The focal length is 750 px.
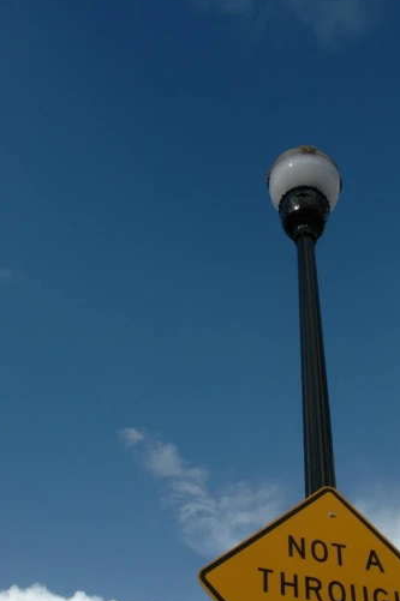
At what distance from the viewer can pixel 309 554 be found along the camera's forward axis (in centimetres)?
318

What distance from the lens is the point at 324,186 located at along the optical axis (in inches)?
203

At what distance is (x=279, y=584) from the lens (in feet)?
9.92

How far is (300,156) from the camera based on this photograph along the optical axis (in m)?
5.18

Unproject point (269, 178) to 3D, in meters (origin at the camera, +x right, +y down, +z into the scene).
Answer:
(0.50, -0.88, 5.39)

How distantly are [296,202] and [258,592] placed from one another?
2.82 meters

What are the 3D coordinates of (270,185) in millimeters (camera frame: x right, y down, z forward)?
(507, -823, 5349)

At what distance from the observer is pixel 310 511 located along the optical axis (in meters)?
3.34

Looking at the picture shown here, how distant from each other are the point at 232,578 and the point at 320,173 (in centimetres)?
300

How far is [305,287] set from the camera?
4573 millimetres

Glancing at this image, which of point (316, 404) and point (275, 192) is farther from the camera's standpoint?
point (275, 192)

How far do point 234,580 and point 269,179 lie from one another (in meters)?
3.12

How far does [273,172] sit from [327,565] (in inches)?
117

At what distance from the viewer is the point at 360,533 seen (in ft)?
11.0

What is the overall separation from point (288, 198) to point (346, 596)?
2862 millimetres

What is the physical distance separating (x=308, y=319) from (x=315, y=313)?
6cm

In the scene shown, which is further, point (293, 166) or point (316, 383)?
point (293, 166)

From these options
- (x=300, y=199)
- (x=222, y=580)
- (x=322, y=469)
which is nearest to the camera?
(x=222, y=580)

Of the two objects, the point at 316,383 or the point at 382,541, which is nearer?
the point at 382,541

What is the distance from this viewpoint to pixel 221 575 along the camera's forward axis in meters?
3.03

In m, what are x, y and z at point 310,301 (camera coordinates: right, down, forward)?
(0.66, 0.01, 4.47)

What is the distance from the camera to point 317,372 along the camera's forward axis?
4124 mm

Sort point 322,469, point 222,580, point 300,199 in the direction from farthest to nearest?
point 300,199 > point 322,469 > point 222,580
